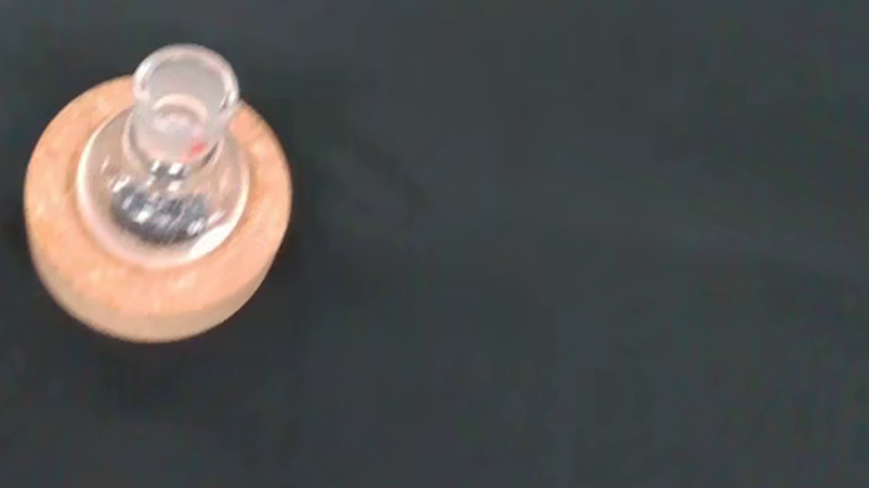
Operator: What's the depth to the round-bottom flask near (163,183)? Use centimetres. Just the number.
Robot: 30.7
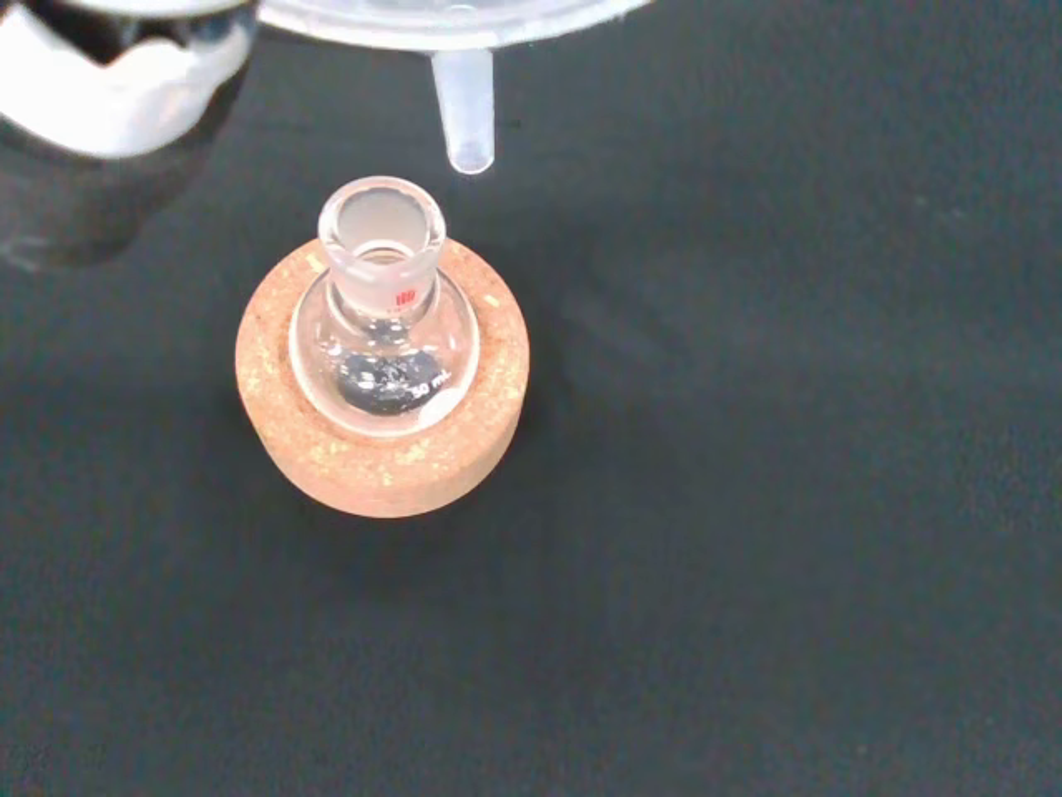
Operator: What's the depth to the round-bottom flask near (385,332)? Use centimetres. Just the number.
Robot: 24.2
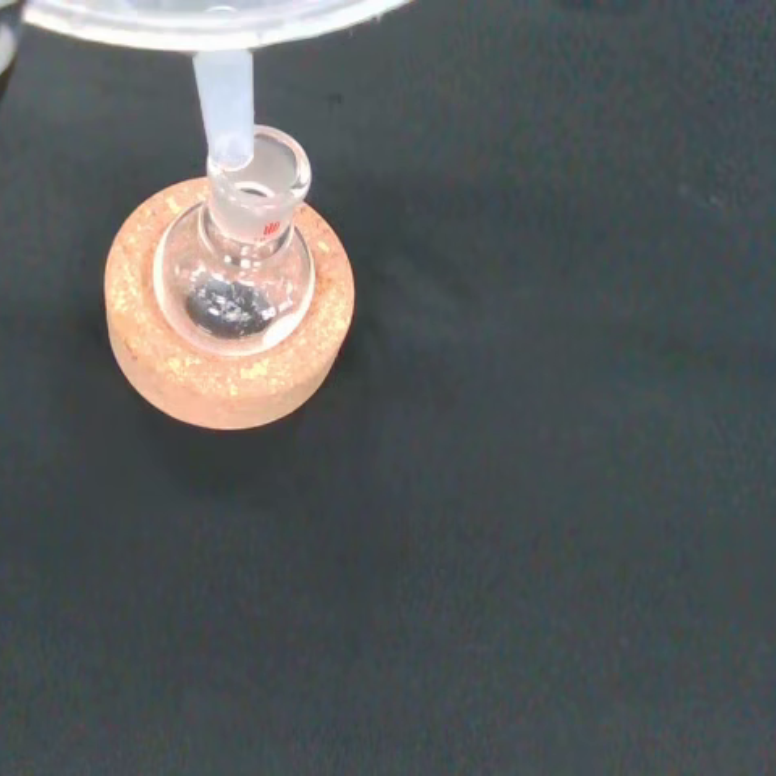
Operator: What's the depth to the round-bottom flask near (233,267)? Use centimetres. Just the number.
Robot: 28.2
